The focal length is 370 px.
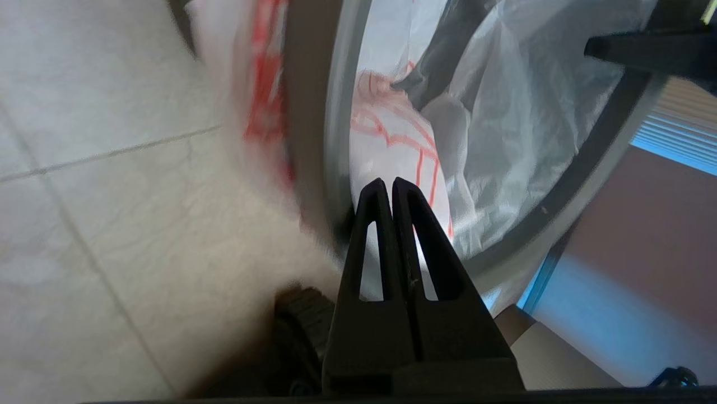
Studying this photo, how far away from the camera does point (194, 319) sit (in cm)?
47.0

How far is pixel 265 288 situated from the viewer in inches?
20.35

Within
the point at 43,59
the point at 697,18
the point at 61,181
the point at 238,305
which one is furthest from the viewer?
the point at 238,305

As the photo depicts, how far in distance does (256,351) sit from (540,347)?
3.660ft

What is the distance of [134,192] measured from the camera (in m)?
0.345

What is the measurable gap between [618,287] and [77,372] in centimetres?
136.0

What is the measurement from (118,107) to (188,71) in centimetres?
6.5

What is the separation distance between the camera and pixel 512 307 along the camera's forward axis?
139.7cm

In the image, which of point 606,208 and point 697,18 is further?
point 606,208

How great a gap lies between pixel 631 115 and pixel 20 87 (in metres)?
0.413

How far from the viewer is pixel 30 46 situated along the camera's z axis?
0.255m

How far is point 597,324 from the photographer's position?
1.243 metres

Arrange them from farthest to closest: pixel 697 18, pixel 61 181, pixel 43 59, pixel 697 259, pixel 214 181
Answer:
pixel 697 259, pixel 214 181, pixel 61 181, pixel 43 59, pixel 697 18

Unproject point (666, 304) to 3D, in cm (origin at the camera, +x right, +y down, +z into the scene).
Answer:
(90.3, 28.6, 105.1)

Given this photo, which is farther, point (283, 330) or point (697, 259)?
point (697, 259)

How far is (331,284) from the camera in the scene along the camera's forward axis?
60.8 centimetres

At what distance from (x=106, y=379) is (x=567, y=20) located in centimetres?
58.3

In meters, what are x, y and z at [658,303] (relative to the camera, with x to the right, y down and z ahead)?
(0.891, 0.287, 1.066)

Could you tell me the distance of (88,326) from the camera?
38.7 centimetres

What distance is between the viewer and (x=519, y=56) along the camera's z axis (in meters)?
0.232

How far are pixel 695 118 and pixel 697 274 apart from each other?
2.035 ft

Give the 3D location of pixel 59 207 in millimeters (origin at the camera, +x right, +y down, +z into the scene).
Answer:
(-260, 1, 315)

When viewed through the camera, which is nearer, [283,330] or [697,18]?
[697,18]
